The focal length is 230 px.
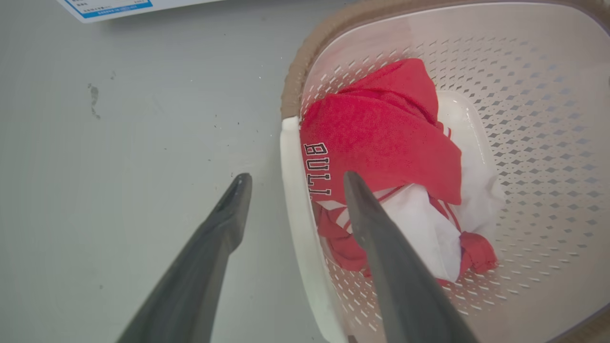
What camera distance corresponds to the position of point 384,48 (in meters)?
0.185

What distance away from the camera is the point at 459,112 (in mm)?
308

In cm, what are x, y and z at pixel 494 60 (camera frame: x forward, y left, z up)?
(24.0, -20.0, 11.0)

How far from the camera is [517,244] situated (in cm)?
24.6

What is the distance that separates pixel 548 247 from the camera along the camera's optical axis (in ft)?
0.733

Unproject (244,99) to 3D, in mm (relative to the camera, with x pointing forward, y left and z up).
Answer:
(278, 72, 78)

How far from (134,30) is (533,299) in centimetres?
47.6

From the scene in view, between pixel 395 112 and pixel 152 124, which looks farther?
pixel 152 124

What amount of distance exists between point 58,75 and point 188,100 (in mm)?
151

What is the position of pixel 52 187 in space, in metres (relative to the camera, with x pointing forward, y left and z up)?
(0.245, 0.279, -0.026)

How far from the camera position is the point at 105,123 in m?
0.257

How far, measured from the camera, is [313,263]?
0.353 ft

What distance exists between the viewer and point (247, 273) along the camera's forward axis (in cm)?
26.2

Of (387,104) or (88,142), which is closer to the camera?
(387,104)

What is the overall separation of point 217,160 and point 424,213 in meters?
0.218

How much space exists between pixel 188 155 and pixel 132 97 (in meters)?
0.093

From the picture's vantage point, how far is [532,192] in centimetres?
26.4

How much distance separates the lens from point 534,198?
10.30 inches

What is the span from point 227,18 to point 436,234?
0.325 m

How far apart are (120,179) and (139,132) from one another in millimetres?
57
